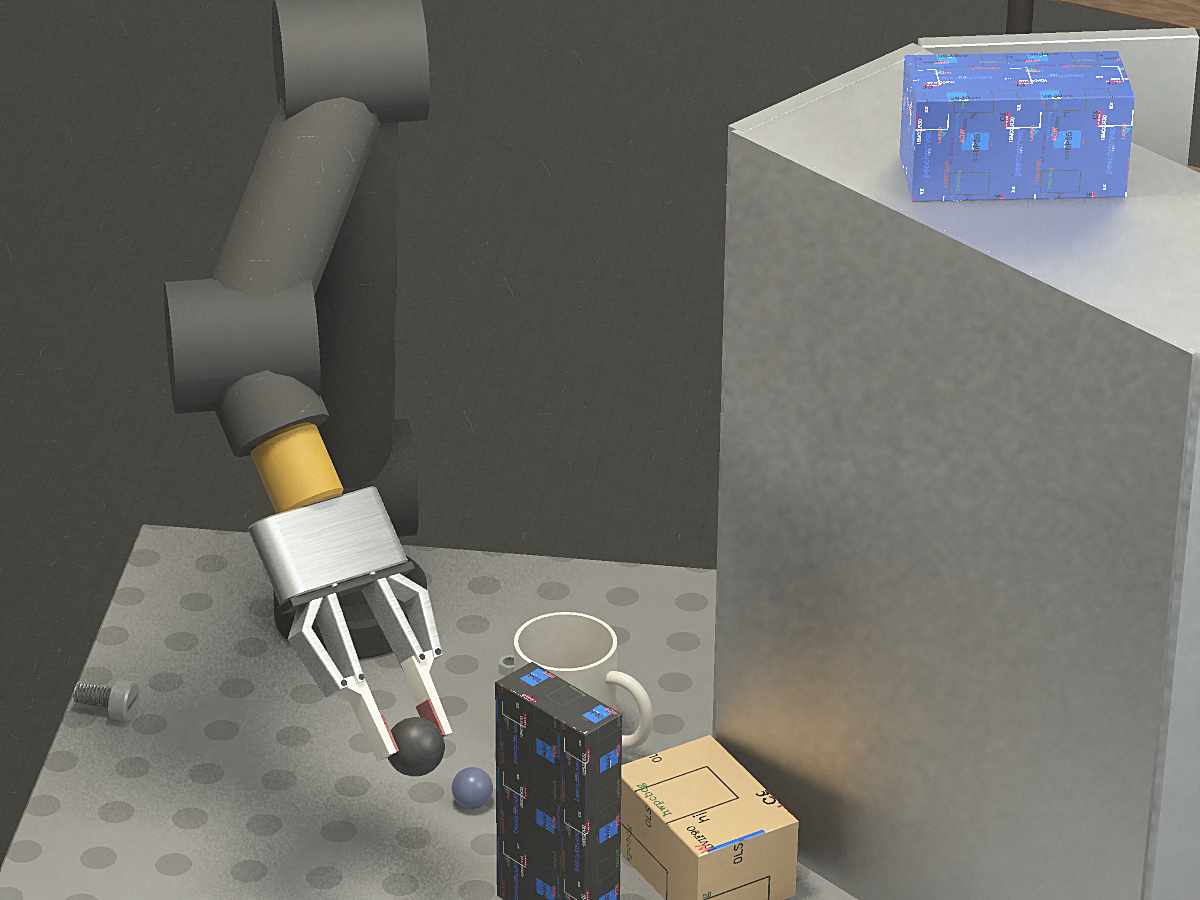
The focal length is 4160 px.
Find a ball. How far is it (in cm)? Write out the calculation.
Location: (417, 747)
Endpoints: (414, 776), (419, 717)
Apparent size = √((419 − 414)² + (776 − 717)²) = 59 px
Physical size ≈ 3.9 cm
Depth = focal length × physical size ÷ apparent size = 4160 × 3.9 ÷ 59 = 275.0 cm
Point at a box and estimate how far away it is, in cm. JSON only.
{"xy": [706, 827], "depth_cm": 288.6}
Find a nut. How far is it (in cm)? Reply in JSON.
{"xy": [506, 665], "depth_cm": 315.1}
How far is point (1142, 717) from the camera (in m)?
2.636
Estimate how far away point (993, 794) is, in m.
2.773
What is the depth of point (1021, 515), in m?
2.650
